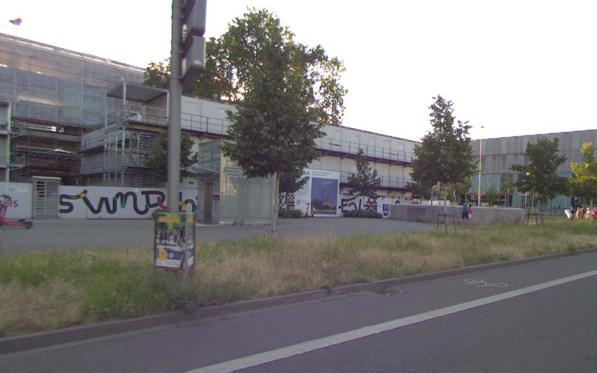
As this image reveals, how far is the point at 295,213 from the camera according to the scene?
33.1 m

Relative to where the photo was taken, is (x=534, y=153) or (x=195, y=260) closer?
(x=195, y=260)

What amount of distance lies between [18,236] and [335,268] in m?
11.7

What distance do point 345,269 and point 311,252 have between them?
168cm

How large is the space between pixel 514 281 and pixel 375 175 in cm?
3607

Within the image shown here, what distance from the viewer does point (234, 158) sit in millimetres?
12470

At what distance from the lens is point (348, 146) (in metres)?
41.5

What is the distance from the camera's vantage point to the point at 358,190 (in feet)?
139

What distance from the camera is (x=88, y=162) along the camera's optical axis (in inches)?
2151

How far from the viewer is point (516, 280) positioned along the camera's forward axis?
8.24 metres

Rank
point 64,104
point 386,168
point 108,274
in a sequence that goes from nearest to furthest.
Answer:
1. point 108,274
2. point 386,168
3. point 64,104

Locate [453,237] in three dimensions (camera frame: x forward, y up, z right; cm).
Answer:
(1520, -183, 580)

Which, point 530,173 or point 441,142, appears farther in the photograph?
point 530,173

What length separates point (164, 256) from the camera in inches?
276

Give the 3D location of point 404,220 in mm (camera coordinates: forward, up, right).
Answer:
(30319, -2418, 7854)

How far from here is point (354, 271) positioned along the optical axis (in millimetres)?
7967

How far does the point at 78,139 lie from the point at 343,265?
205ft

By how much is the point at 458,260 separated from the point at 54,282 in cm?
833

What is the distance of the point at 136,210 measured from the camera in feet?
93.4

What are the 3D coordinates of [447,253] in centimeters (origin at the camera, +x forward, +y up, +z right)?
(1109, -175, 406)

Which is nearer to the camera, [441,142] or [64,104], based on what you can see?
[441,142]

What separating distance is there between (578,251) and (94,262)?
14.3 metres

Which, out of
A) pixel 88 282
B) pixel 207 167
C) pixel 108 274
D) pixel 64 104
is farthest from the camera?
pixel 64 104
